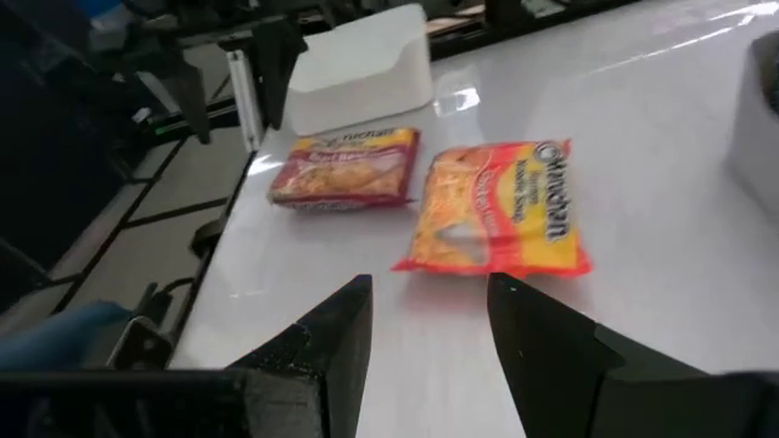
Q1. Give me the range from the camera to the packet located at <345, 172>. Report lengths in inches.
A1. It's roughly 13.7in from the lens.

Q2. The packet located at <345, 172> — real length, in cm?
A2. Approximately 12.8cm.

